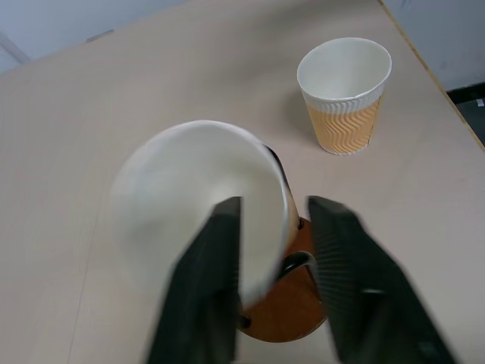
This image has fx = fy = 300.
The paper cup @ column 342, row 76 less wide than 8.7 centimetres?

Yes.

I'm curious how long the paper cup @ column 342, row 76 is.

9.7 centimetres.

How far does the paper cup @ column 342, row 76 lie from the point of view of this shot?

26.9 centimetres.

